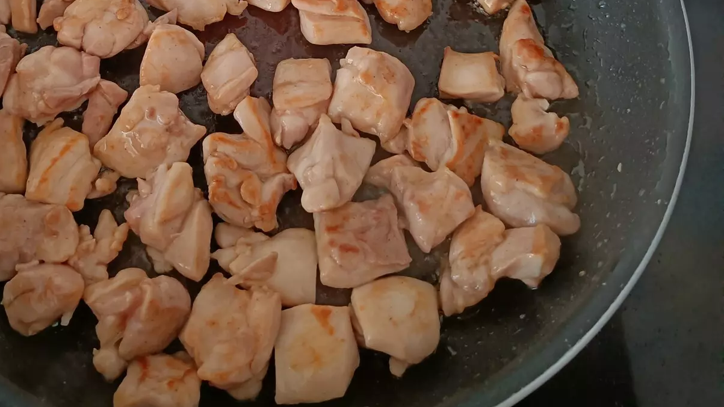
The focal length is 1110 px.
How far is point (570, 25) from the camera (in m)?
0.401
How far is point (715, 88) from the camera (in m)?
0.388
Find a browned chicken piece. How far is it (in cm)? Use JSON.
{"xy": [247, 169], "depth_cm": 36.7}
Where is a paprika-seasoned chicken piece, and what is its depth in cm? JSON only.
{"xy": [147, 134], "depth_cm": 36.8}
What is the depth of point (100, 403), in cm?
33.1
